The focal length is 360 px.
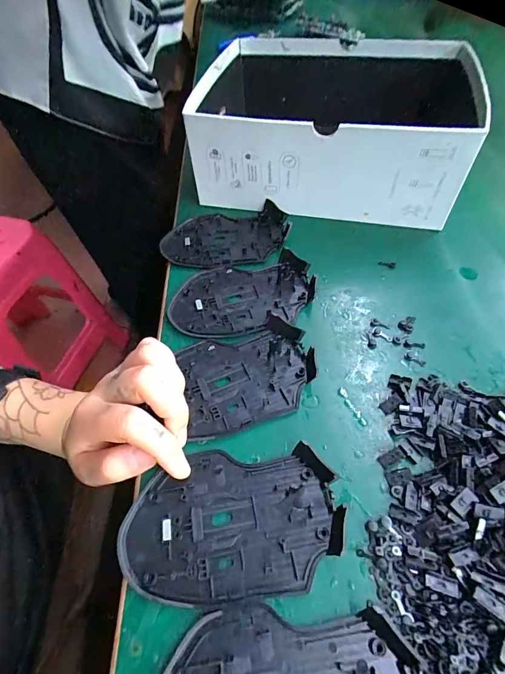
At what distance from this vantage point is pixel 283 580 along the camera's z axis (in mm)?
179

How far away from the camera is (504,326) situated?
0.872 ft

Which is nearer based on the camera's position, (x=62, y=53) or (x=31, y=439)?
(x=31, y=439)

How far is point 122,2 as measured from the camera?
0.397 metres

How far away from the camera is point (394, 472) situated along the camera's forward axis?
207 millimetres

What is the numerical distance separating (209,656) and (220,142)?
0.343 metres

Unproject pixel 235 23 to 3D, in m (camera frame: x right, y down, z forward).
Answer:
(-0.035, -0.648, 0.742)

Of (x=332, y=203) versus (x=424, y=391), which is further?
(x=332, y=203)

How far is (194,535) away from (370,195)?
0.976ft

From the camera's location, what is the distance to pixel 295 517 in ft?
0.640

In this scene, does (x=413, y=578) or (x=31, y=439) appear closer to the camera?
(x=413, y=578)

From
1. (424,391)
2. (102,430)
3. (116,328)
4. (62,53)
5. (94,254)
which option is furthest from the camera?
(116,328)

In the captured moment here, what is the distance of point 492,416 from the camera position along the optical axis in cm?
21.6

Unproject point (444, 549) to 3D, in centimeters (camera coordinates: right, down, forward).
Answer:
(9.6, 10.5, 17.8)

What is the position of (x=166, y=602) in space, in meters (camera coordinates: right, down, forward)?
(-0.042, 0.129, 0.174)

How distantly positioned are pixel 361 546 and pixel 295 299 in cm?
17.4

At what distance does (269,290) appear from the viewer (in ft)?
0.971

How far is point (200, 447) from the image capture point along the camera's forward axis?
221mm

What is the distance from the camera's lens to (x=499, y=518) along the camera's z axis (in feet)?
0.592

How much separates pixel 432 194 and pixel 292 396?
0.697 feet

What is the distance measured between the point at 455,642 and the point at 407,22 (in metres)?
0.481

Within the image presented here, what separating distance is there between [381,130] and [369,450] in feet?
0.749

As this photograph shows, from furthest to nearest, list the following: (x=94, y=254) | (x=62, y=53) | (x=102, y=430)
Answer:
1. (x=94, y=254)
2. (x=62, y=53)
3. (x=102, y=430)
